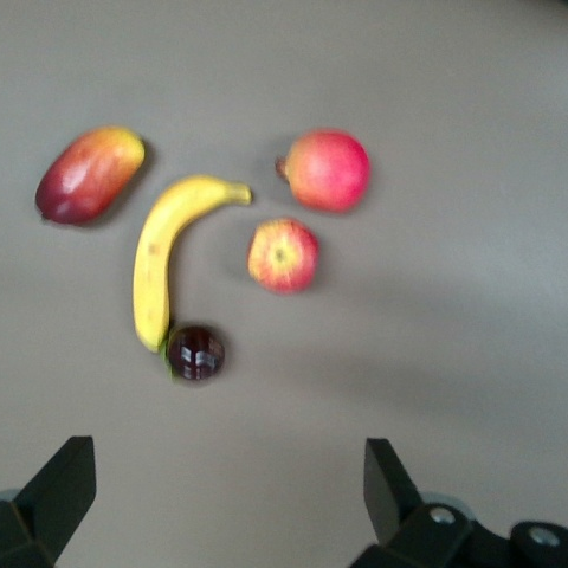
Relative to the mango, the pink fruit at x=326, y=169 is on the right in the image.
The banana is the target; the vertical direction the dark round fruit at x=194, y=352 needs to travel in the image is up.
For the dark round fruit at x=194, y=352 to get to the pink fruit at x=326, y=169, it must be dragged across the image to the right.
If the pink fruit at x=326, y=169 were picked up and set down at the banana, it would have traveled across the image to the left.
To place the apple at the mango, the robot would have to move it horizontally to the left in the image.
